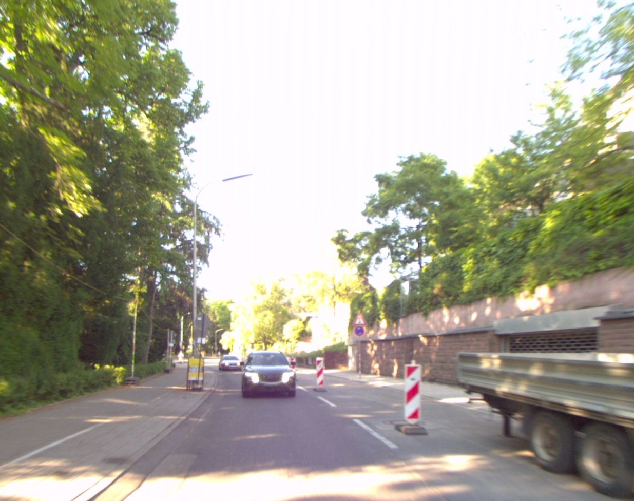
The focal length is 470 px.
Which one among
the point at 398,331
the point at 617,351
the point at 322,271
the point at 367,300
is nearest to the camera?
the point at 617,351

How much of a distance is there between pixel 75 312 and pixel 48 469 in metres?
8.46

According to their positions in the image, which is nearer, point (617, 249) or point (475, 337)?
point (617, 249)

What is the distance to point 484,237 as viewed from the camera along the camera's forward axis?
74.1 ft

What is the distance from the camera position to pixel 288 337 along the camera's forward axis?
75873 millimetres

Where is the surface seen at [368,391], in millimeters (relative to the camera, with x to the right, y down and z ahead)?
(2044, 5688, 18233)

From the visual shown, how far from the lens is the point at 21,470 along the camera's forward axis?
18.1 feet

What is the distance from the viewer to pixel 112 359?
19.5m

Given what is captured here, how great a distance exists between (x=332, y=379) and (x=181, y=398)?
13.1m

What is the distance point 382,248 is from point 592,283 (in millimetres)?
23656

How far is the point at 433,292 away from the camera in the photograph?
935 inches

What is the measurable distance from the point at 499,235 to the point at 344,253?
18013 mm

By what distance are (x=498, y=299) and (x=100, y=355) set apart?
15.9 meters

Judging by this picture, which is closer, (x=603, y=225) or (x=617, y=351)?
(x=617, y=351)

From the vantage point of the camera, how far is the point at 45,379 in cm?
1144

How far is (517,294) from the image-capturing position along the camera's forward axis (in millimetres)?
16615

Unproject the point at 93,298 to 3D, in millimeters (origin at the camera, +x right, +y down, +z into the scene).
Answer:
(-7108, 1530, 14376)

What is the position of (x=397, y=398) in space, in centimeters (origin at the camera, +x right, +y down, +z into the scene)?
(271, 507, 1547)

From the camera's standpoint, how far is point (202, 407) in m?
13.0

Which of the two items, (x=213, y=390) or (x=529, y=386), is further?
(x=213, y=390)

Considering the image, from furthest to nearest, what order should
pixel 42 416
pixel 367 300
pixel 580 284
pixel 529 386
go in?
pixel 367 300, pixel 580 284, pixel 42 416, pixel 529 386

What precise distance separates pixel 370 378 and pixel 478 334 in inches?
377

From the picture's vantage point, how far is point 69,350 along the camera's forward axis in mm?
13080
